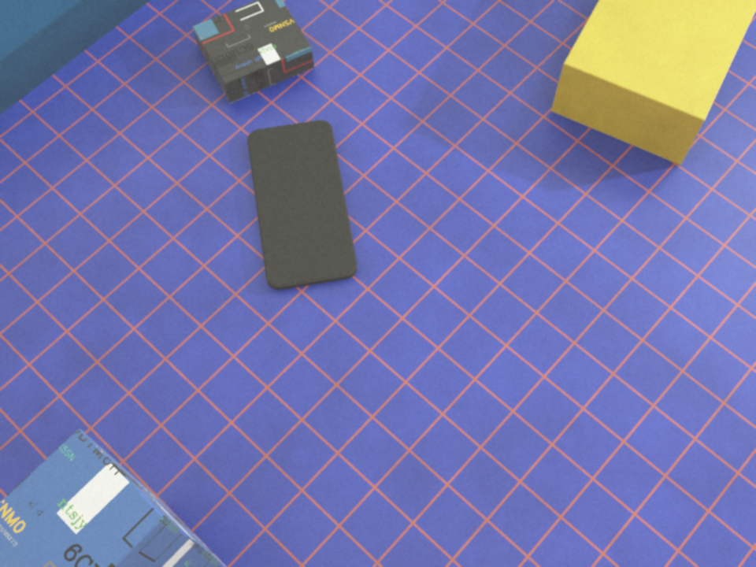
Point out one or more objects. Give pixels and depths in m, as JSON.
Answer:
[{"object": "box", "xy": [253, 47], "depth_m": 0.795}]

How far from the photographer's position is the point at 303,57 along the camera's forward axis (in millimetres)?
802

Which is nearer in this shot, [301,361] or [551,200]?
[301,361]

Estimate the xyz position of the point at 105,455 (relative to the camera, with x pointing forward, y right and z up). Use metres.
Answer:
(0.475, -0.142, -0.090)

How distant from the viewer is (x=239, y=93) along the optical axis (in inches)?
31.49

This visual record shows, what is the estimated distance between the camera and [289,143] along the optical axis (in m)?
0.777

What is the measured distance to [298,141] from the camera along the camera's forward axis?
0.778 m

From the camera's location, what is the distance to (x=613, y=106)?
751 millimetres

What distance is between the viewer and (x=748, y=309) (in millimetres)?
715

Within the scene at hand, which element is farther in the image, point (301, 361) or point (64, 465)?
point (301, 361)

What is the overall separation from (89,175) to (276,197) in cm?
16.4

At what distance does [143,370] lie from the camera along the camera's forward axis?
0.702 metres

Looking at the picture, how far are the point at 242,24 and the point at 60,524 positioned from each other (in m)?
0.493

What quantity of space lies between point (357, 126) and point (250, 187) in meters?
0.109

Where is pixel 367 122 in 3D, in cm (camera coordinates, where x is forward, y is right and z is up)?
(79.5, -0.9, 14.0)

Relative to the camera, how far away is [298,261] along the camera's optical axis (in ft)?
2.395

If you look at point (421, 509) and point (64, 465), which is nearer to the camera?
point (64, 465)

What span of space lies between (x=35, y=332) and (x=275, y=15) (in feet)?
1.121
